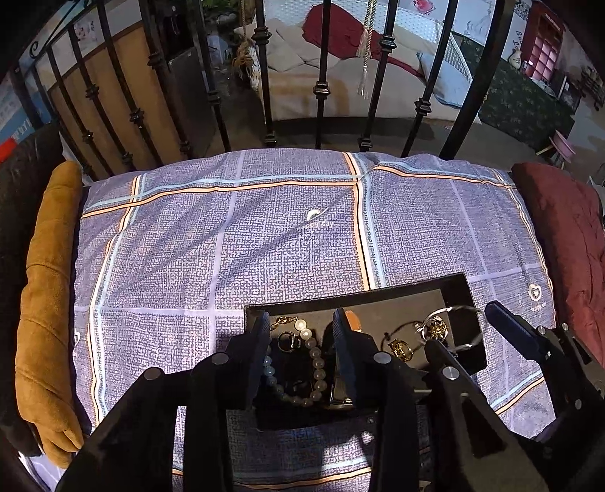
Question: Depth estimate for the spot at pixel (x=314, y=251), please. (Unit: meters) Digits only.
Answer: 0.228

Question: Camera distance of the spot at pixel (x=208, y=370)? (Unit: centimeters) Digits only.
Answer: 6.9

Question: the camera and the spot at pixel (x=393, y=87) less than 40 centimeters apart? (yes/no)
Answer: no

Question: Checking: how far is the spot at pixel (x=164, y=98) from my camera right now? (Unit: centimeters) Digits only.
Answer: 37.5

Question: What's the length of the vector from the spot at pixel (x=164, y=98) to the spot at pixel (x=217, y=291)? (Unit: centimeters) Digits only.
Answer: 49.3

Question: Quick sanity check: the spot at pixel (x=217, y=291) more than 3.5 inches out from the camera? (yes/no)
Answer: yes

